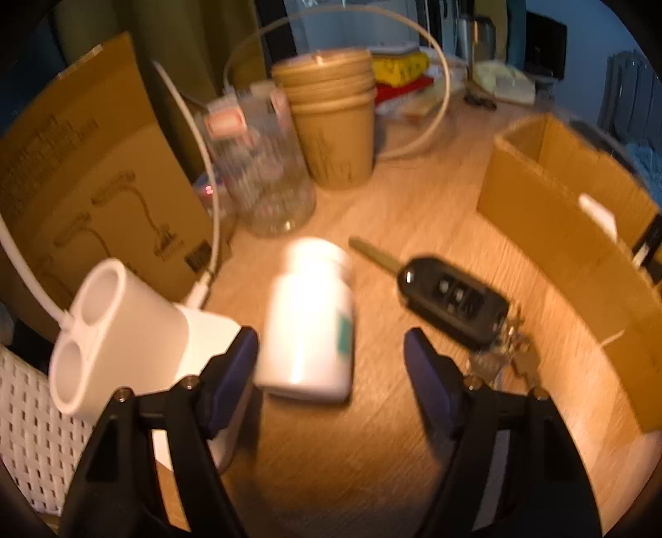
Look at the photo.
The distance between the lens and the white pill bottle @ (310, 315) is 0.104m.
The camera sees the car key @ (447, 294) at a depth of 0.122m.
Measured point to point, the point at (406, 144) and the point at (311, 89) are 0.147m apart.
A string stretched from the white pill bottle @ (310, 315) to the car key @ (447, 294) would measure 0.072m.
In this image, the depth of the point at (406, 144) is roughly 0.242m.
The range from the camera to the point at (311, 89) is 0.132m.
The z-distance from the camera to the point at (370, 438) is 0.102m.
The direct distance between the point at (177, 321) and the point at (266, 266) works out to 0.074m.
